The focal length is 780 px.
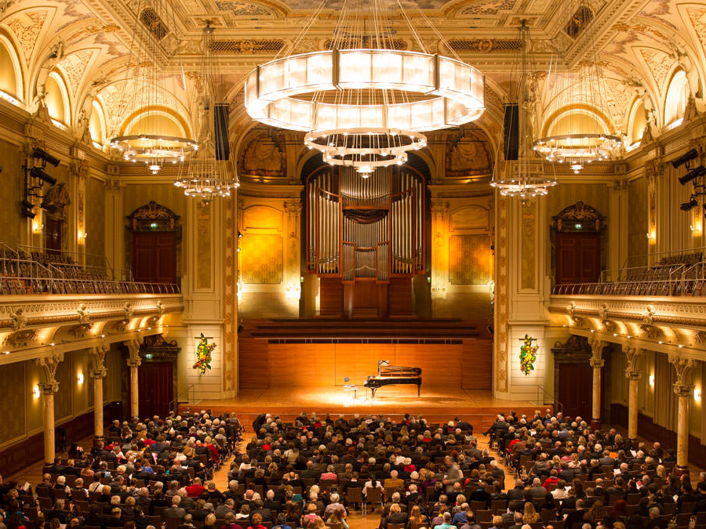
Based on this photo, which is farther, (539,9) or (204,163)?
(204,163)

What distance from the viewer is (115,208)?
2602cm

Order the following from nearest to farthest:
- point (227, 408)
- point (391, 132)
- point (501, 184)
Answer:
1. point (391, 132)
2. point (501, 184)
3. point (227, 408)

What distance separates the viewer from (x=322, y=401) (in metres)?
24.8

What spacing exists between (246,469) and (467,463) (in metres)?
4.38

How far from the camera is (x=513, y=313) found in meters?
26.0

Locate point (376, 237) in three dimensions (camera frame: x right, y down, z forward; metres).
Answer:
(0.93, -1.07, 31.18)

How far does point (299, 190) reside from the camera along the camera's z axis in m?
32.0

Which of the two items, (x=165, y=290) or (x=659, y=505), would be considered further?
(x=165, y=290)

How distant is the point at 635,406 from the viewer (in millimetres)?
20135

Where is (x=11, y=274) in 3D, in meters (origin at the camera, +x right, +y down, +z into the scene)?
(-7.38, 0.22, 16.80)

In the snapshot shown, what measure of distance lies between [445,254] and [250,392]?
1022 cm

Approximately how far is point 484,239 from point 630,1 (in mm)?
14545

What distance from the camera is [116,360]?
25.4m

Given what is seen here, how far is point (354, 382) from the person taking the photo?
28.4 m

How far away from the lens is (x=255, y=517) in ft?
37.8

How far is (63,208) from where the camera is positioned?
2229cm

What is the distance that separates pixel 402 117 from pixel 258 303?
2093cm

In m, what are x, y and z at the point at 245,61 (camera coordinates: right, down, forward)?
(-3.23, -6.13, 23.44)

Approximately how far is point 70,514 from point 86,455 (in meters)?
6.77

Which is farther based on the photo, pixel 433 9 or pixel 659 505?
pixel 433 9

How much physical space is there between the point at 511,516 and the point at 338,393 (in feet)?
50.6

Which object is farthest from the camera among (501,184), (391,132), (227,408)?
(227,408)
